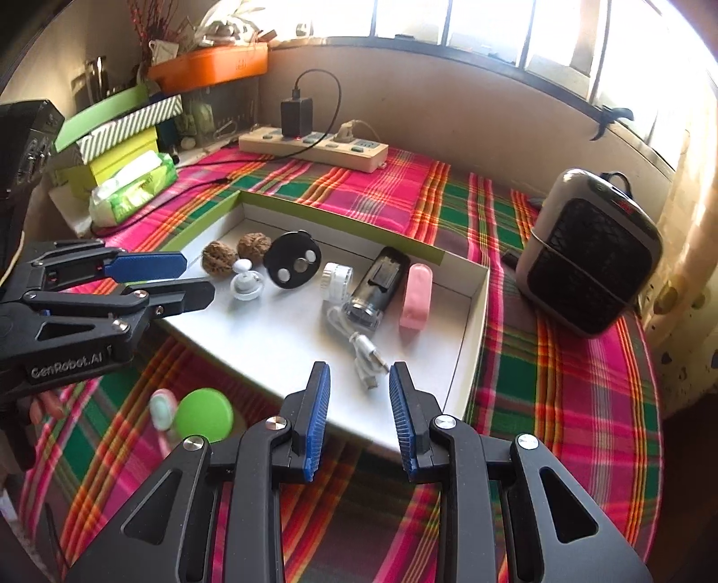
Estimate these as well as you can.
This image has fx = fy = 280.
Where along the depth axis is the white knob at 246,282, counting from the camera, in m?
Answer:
Approx. 0.184 m
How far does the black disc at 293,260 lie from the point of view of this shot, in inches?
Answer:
Approx. 7.9 in
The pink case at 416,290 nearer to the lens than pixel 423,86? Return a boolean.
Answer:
True
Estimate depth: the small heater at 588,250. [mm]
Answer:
Approx. 153 mm
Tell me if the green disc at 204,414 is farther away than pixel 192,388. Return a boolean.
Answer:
False
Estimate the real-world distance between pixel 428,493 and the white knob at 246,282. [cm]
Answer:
Approx. 18.0 cm
